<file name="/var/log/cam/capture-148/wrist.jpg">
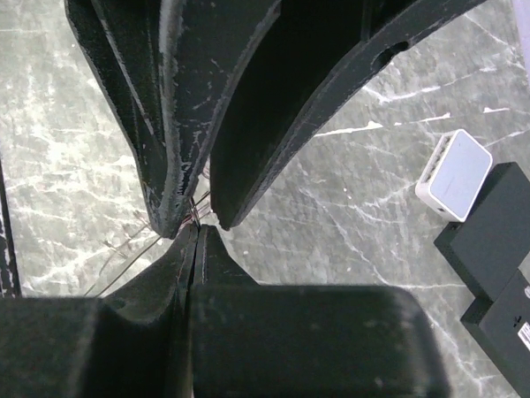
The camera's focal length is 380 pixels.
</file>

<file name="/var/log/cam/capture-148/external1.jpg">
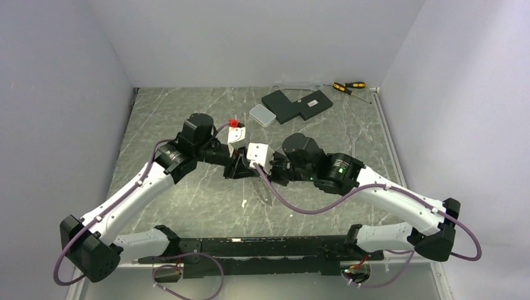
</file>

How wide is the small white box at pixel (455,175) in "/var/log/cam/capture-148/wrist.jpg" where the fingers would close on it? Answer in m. 0.074 metres.
